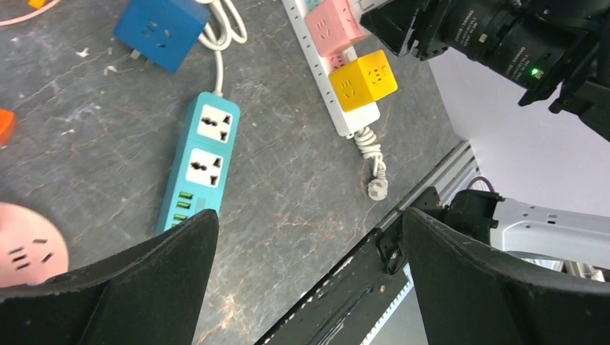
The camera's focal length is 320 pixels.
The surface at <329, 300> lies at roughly 441 millimeters from the camera.
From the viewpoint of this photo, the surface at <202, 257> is 129 millimeters away.
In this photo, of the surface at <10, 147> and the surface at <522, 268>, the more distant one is the surface at <10, 147>.
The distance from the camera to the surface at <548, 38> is 265 millimeters.
